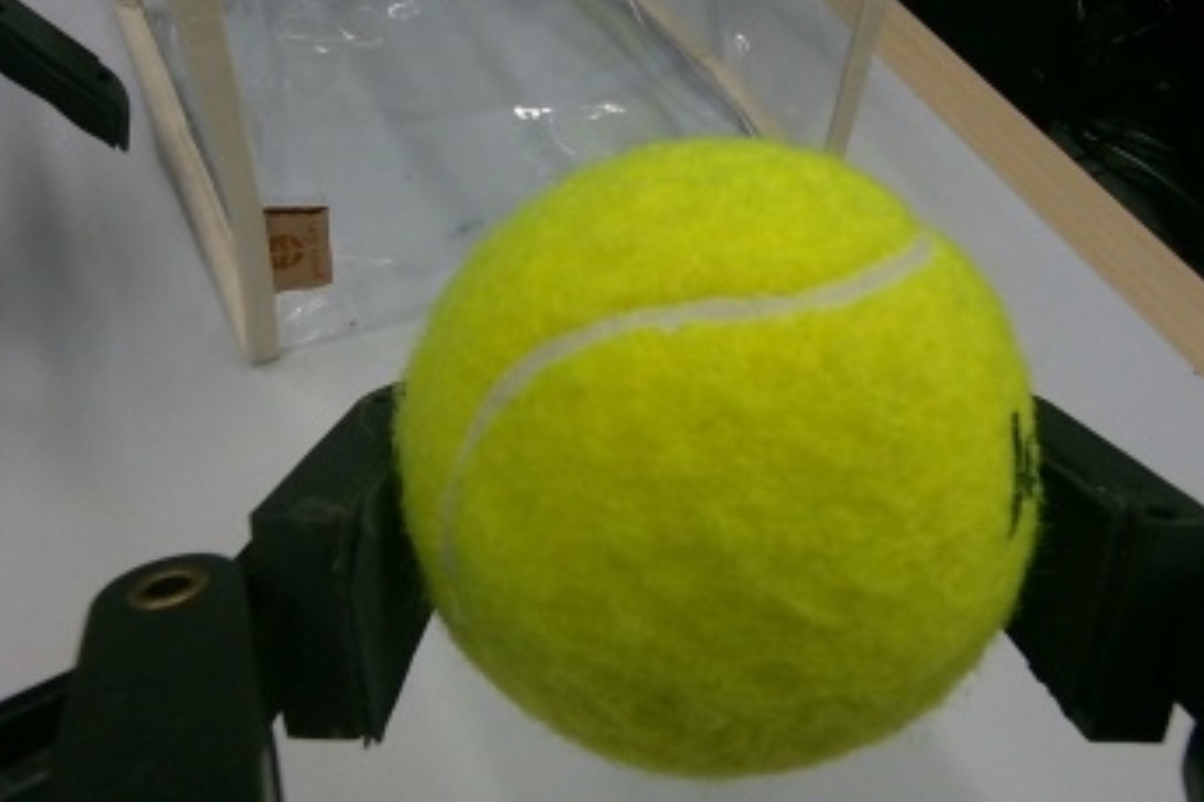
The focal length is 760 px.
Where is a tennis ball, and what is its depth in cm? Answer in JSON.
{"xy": [719, 418], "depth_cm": 5.7}
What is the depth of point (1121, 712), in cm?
7.2
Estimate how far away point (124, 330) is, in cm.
24.5
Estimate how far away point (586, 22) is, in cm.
40.0
